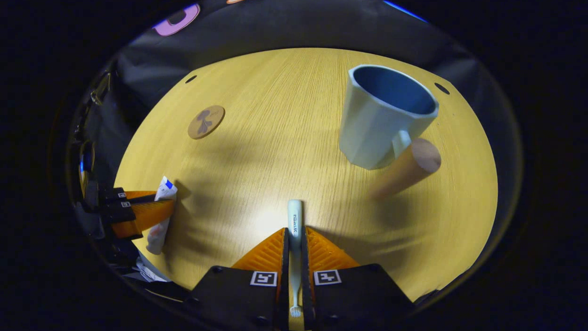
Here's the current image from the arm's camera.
Query: What's the camera's distance to point 193,233? (Unit: inches)
Result: 6.4 in
Query: i need the depth for point 406,206
(Unit: inches)
Result: 5.5 in
Query: the depth at point 259,230? (Unit: inches)
Result: 6.2 in
Query: Report the depth difference of point 314,57 with respect to point 281,87. (Unit: inches)
Result: 2.2 in
Query: the depth at point 382,178? (Unit: inches)
Result: 4.2 in
Query: How far away from the viewer does point 259,233 sit? (Unit: inches)
Result: 6.1 in
Query: how far away is point 281,87 from point 259,230
(Unit: inches)
Result: 10.9 in
